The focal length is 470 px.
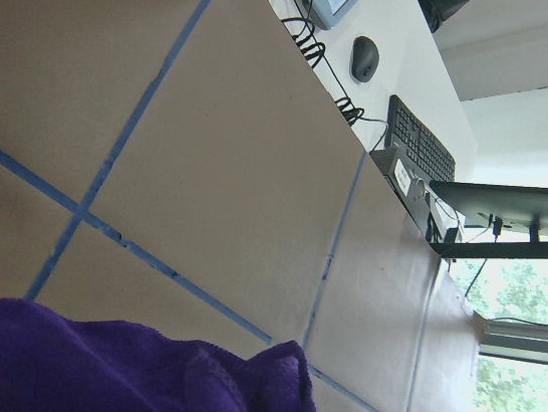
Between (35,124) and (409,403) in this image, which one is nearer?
(35,124)

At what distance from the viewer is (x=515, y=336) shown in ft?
4.501

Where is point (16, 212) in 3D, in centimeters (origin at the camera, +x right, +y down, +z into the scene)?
(-21.9, 0.6, 39.7)

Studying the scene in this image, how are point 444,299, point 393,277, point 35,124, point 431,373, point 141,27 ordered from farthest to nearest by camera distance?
point 444,299, point 431,373, point 393,277, point 141,27, point 35,124

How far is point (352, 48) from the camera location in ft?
3.429

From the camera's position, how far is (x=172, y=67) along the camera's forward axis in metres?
0.531

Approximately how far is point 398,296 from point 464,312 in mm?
412

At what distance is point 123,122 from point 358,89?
70.1 centimetres

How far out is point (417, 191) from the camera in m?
1.148

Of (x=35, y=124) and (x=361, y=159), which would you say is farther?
(x=361, y=159)

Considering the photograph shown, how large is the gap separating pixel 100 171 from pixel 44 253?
95 mm

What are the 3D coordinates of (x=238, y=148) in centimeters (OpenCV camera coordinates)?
(-4.6, -7.5, 61.0)

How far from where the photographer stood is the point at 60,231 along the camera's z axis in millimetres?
426

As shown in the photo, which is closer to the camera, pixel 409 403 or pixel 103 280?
pixel 103 280

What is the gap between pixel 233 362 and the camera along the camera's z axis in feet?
0.678

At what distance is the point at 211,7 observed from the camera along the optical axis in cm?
58.0

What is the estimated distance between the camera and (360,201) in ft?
2.794

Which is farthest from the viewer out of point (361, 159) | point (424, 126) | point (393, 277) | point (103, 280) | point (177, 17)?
point (424, 126)

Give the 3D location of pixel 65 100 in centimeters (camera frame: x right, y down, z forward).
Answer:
(-19.3, -9.7, 43.4)

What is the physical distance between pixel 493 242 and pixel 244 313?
31.26 inches

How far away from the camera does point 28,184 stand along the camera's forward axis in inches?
15.99

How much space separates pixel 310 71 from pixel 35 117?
0.445 metres

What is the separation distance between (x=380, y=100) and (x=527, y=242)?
485 millimetres
